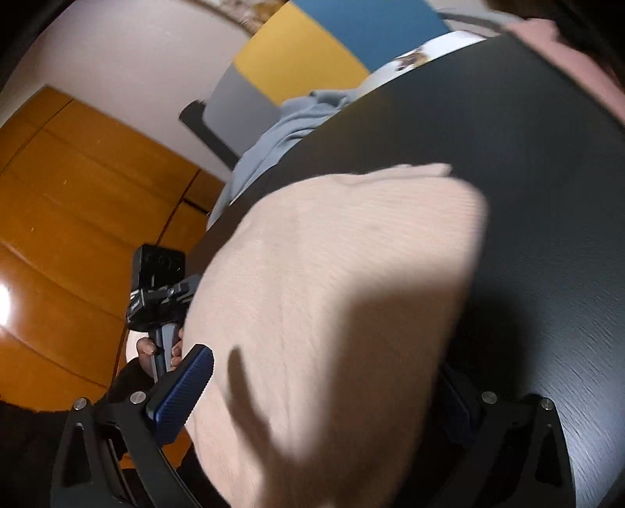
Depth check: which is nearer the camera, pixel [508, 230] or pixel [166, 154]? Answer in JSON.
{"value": "pixel [508, 230]"}
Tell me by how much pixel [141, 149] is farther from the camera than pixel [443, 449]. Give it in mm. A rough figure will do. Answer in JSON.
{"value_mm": 1114}
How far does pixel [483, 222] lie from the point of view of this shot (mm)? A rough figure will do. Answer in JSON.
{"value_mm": 106}
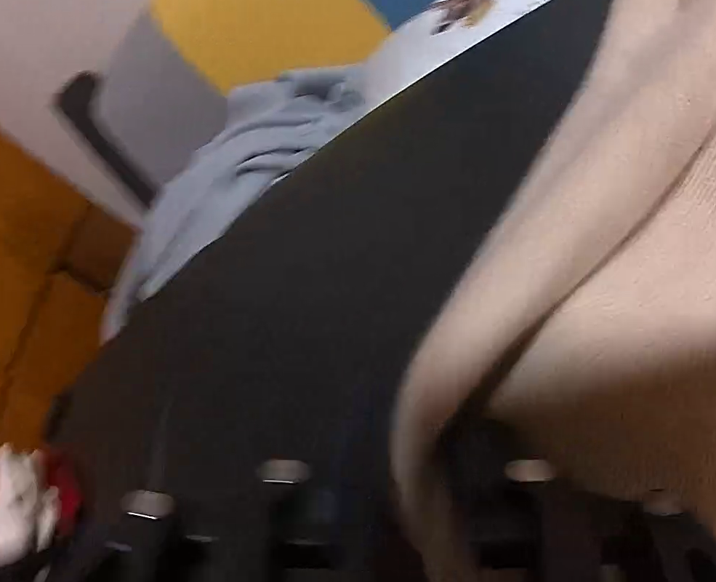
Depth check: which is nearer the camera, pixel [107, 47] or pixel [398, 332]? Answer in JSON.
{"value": "pixel [398, 332]"}
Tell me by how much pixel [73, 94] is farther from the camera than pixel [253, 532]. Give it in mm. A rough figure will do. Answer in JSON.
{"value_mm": 960}
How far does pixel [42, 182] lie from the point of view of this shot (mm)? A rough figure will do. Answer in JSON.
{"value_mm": 1333}
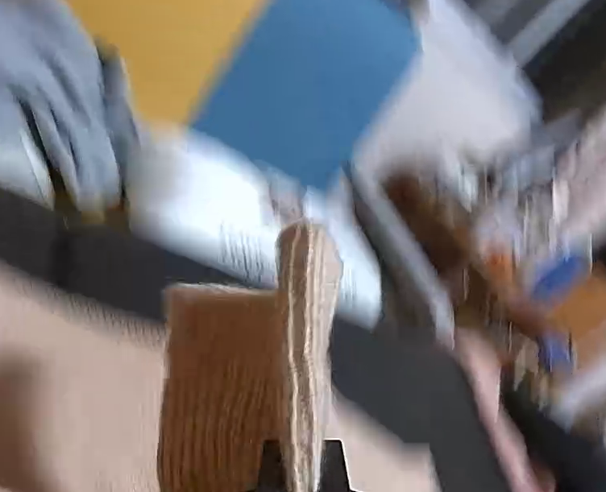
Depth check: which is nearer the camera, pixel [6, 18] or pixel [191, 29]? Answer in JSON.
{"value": "pixel [6, 18]"}
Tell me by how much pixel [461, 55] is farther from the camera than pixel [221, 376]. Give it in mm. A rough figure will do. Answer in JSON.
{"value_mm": 1212}
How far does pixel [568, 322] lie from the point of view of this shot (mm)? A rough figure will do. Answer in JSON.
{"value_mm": 2055}
